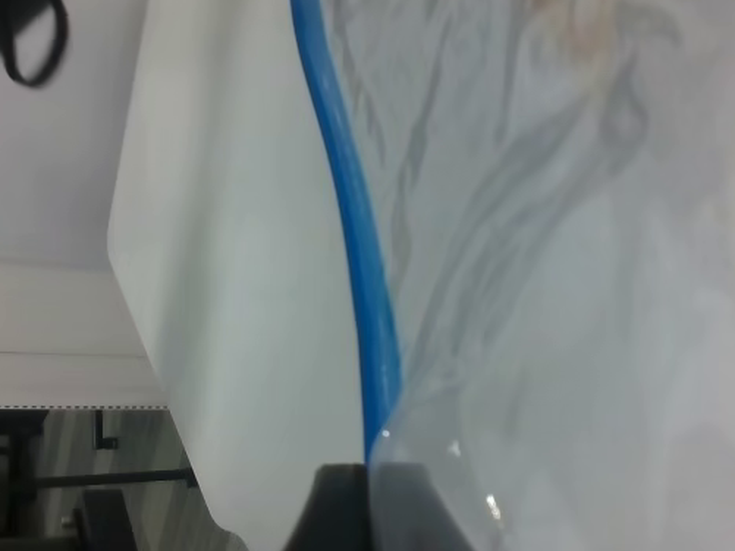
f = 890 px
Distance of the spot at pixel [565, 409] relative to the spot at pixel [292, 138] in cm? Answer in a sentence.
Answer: The distance of the spot at pixel [292, 138] from the spot at pixel [565, 409] is about 21.4 centimetres.
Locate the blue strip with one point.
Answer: [346, 195]
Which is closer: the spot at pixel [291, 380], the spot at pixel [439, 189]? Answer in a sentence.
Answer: Between the spot at pixel [291, 380] and the spot at pixel [439, 189], the one closer to the camera is the spot at pixel [439, 189].
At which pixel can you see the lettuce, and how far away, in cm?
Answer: I can't spot any lettuce.
